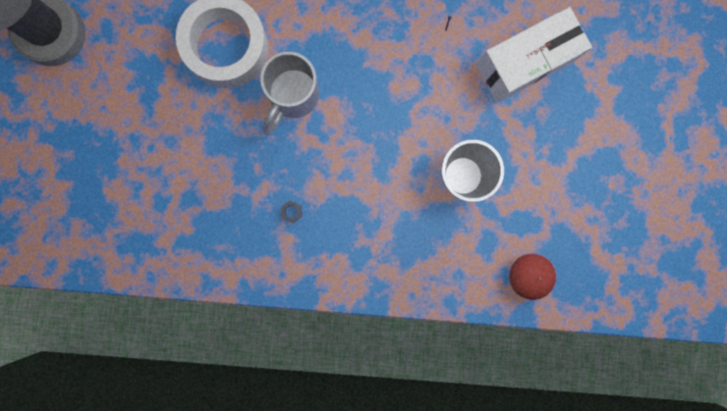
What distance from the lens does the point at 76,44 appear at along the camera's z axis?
0.938 m

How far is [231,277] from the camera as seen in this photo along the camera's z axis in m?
0.952

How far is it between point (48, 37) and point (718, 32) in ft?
2.873

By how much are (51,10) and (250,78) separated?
0.826ft

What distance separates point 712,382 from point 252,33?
1.564 m

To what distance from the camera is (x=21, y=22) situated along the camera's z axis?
2.747 ft

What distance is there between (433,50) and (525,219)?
25.6cm

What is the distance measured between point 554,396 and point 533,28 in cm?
114.7

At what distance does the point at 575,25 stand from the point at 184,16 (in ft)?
1.600

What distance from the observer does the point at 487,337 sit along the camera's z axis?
1.858 m

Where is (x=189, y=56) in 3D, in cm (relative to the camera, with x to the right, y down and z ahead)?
(-21.8, -18.7, 91.5)

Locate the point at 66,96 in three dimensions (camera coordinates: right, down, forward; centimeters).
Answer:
(-38.7, -14.2, 95.8)

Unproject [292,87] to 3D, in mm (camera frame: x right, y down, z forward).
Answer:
(-94, -155, 960)

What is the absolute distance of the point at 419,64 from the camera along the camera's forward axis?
96.9 cm

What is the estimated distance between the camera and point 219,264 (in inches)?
37.51

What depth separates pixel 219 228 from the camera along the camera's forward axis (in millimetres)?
955

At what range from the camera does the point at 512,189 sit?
37.96 inches

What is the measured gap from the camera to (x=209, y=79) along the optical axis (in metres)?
0.920
